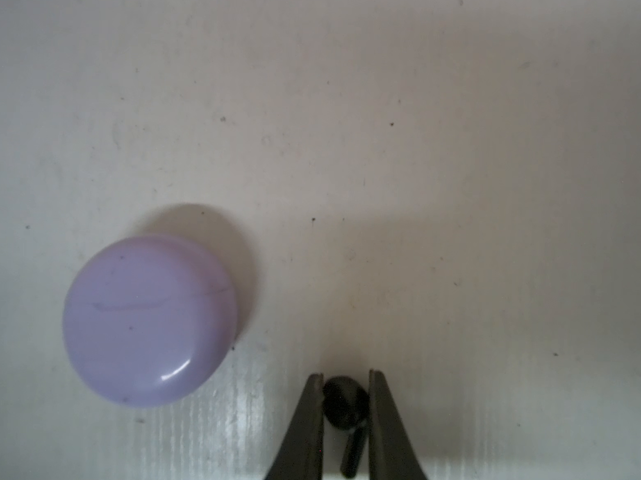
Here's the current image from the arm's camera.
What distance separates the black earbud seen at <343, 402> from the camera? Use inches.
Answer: The camera sees the black earbud seen at <343, 402> at a depth of 3.8 in.
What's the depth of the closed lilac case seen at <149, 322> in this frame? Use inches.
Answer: From the look of it, the closed lilac case seen at <149, 322> is 3.4 in from the camera.
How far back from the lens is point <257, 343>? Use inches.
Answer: Point <257, 343> appears at a camera distance of 4.1 in.
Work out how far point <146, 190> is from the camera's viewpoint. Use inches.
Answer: Measured from the camera, point <146, 190> is 4.1 in away.
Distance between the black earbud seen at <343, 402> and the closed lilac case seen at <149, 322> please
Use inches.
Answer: distance from the black earbud seen at <343, 402> to the closed lilac case seen at <149, 322> is roughly 2.6 in
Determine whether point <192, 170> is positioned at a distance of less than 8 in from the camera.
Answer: Yes.
